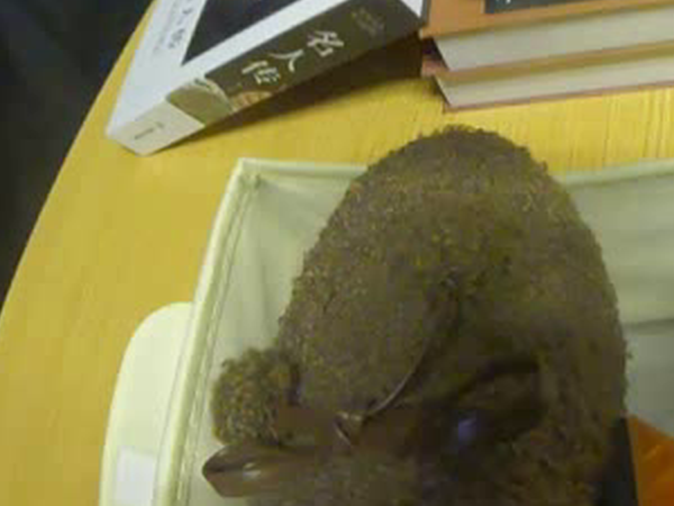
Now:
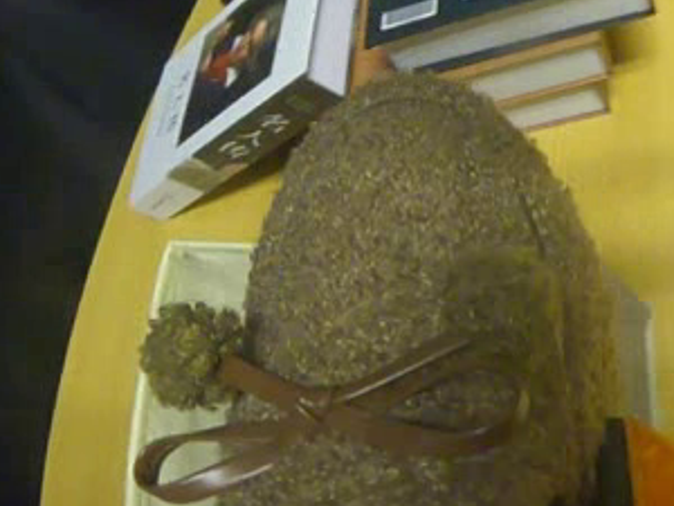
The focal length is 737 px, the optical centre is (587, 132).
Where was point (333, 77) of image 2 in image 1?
out of view
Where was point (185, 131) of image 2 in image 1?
[195, 47]
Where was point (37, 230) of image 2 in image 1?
out of view
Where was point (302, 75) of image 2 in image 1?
out of view
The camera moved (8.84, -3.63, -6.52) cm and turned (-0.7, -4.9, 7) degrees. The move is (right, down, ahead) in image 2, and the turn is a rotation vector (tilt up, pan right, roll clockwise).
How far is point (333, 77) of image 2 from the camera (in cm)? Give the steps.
In image 1: out of view, so can't triangulate
Depth ≈ 43.4 cm
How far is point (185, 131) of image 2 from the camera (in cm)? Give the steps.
In image 1: (195, 47)
Lens distortion: too large to triangulate
Depth ≈ 50.4 cm
